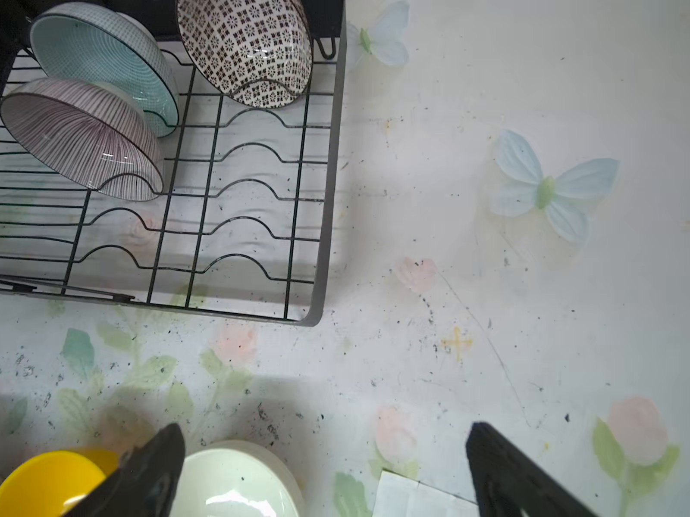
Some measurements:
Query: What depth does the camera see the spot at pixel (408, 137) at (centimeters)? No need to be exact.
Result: 30
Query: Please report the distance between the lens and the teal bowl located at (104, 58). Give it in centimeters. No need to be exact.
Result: 27
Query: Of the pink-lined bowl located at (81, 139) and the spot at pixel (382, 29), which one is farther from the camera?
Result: spot at pixel (382, 29)
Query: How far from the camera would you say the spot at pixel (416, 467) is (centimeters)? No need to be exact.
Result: 23
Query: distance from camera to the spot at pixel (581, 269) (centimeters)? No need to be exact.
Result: 26
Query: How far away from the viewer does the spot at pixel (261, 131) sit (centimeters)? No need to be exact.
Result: 31
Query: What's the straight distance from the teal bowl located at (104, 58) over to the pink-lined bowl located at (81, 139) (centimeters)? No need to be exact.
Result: 7
